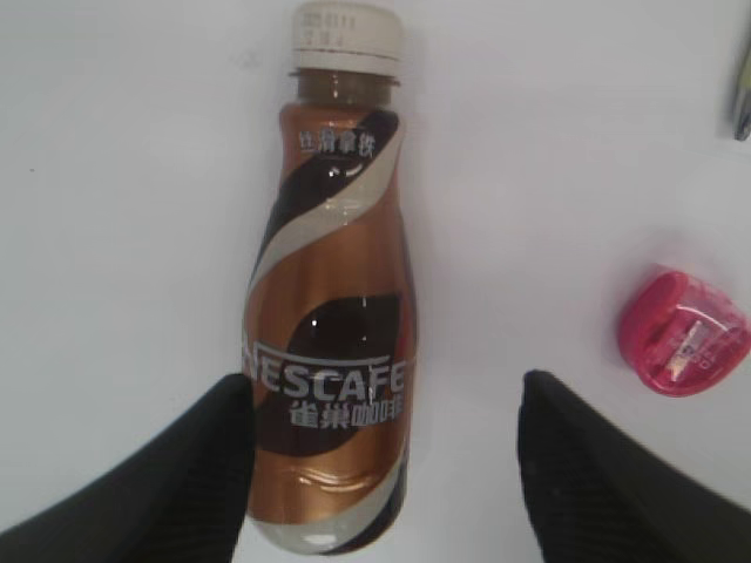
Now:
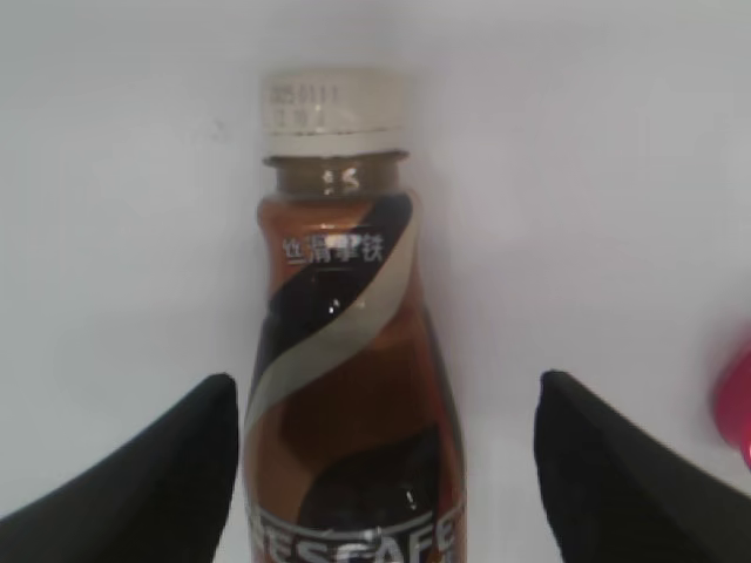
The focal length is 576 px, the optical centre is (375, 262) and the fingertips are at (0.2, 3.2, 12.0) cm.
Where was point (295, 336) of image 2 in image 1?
[299, 209]
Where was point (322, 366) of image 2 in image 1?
[317, 233]
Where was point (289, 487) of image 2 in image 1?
[283, 323]
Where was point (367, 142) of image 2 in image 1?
[372, 64]
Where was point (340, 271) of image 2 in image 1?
[340, 160]
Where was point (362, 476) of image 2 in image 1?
[340, 318]
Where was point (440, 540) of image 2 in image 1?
[393, 382]
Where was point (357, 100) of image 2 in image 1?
[368, 30]
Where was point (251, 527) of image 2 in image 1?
[247, 364]
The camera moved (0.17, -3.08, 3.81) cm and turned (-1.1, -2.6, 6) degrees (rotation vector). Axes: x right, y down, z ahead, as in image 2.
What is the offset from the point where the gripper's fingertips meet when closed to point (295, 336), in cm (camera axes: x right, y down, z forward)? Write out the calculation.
Same point in image 1: (299, 209)
Lens distortion: small
Corrected for the turn = (299, 209) rotated by (1.1, 2.6, -6) degrees = (320, 205)
Disparity in y = 205 - 336 = -131 px
Pixels from centre = 205 - 262 = -57 px
Depth = (focal length * move down - pixels from centre * move ahead) / disparity = (576 * (-3.08) - (-57) * 3.81) / (-131) = (-1774.08 - (-217.17)) / (-131) = -1556.91 / (-131) = 11.9 cm
Right of the camera = (x - centre x) * depth / focal length = (295 - 375) * 11.9 / 576 = -1.7 cm
Down from the camera = (y - centre y) * depth / focal length = (336 - 262) * 11.9 / 576 = 1.5 cm
Offset = (right, down, depth) - fingertips = (-1.7, 1.5, 11.9) - (0.2, 3.2, 12.0) = (-1.9, -1.7, -0.1) cm
Would closing now pinch that exact spot? maybe
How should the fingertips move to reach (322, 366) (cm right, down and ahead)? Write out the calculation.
Same point in image 1: (317, 233)
Lens distortion: small
Corrected for the turn = (317, 233) rotated by (1.1, 2.6, -6) degrees = (340, 227)
Disparity in y = 227 - 366 = -139 px
Pixels from centre = 227 - 262 = -35 px
Depth = (focal length * move down - pixels from centre * move ahead) / disparity = (576 * (-3.08) - (-35) * 3.81) / (-139) = (-1774.08 - (-133.35)) / (-139) = -1640.73 / (-139) = 11.8 cm
Right of the camera = (x - centre x) * depth / focal length = (322 - 375) * 11.8 / 576 = -1.1 cm
Down from the camera = (y - centre y) * depth / focal length = (366 - 262) * 11.8 / 576 = 2.1 cm
Offset = (right, down, depth) - fingertips = (-1.1, 2.1, 11.8) - (0.2, 3.2, 12.0) = (-1.3, -1.1, -0.2) cm
Would closing now pinch that exact spot? maybe
